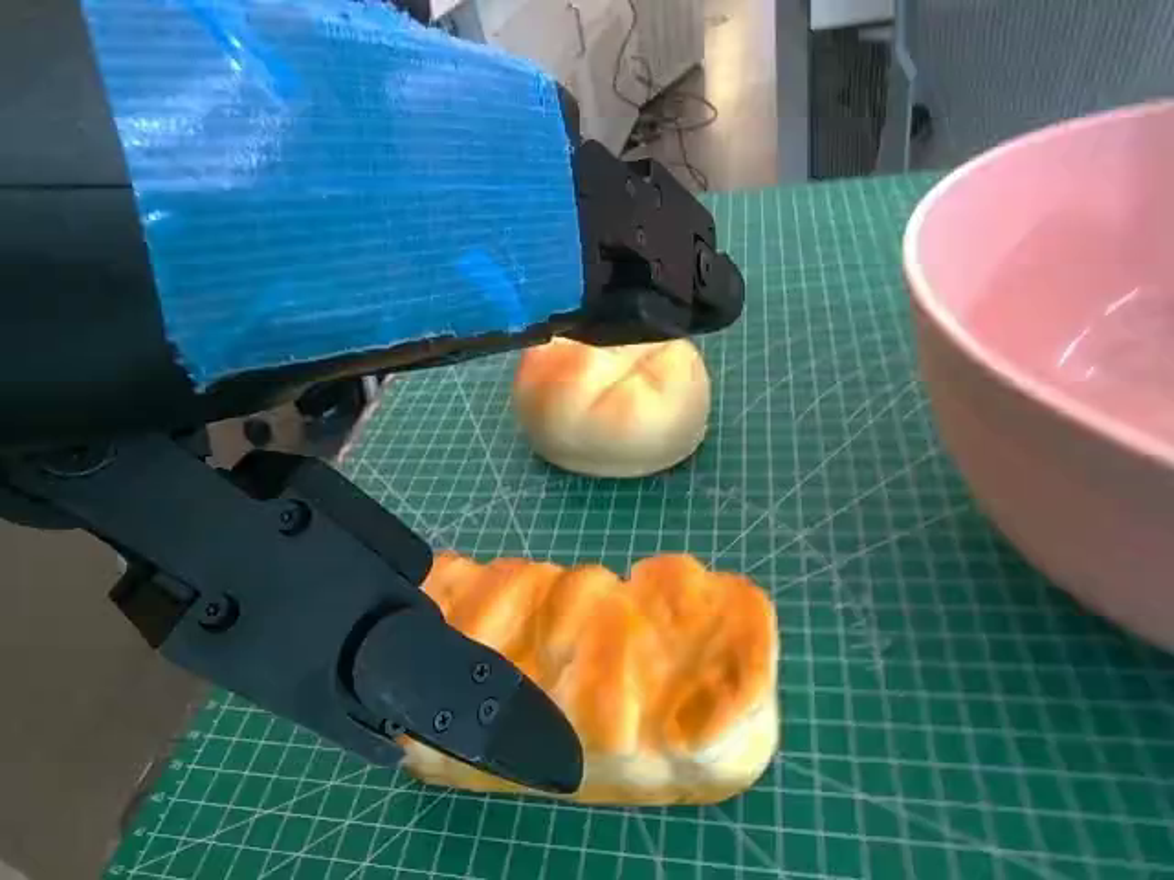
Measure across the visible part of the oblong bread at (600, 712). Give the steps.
Real size ≈ 5.5 cm
Edges: (600, 803), (602, 567)
Apparent size = √((602 - 600)² + (803 - 567)²) = 236 px
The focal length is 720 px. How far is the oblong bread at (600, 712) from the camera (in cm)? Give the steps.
Distance from the camera = focal length × real size / apparent size = 720 × 5.5 / 236 = 16.8 cm
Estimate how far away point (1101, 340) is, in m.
0.248
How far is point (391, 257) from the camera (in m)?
0.068
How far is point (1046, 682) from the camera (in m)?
0.189
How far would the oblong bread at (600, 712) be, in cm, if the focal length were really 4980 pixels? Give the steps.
Distance from the camera = focal length × real size / apparent size = 4980 × 5.5 / 236 = 116.1 cm
